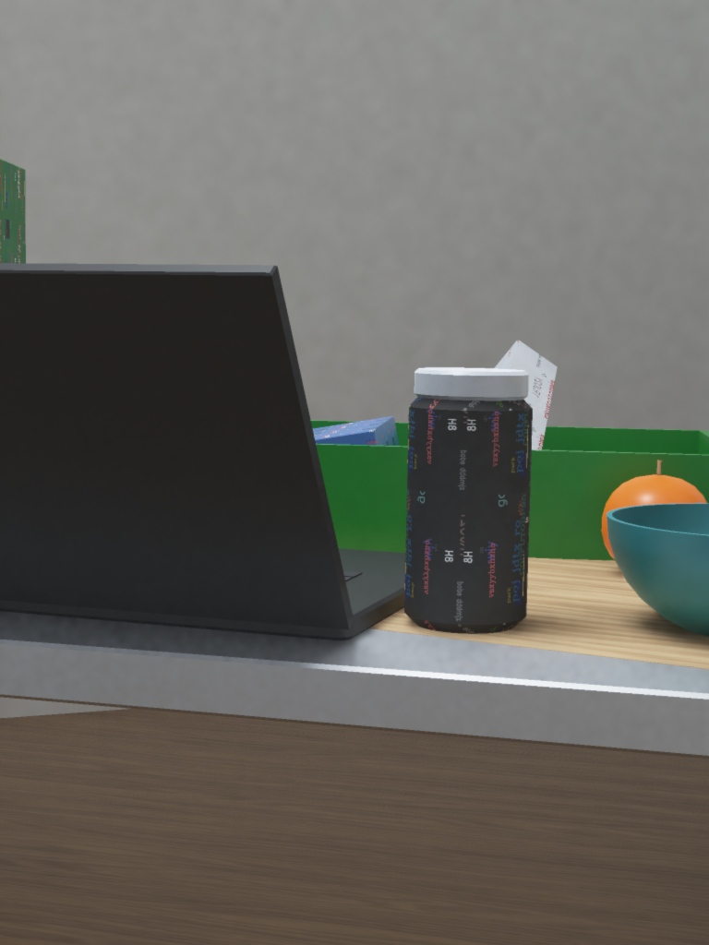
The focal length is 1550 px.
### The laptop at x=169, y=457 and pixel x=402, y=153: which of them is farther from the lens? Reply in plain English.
My answer is pixel x=402, y=153.

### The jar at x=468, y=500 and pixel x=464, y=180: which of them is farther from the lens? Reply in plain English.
Pixel x=464, y=180, I'd say.

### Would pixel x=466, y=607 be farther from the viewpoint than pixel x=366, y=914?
no

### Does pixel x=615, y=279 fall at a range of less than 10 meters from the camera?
yes

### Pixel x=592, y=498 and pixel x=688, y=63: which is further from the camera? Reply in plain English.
Pixel x=688, y=63 is farther.

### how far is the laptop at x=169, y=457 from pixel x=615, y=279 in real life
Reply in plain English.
About 3.76 meters apart.

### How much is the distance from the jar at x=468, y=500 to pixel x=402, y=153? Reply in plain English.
Roughly 3.42 meters.

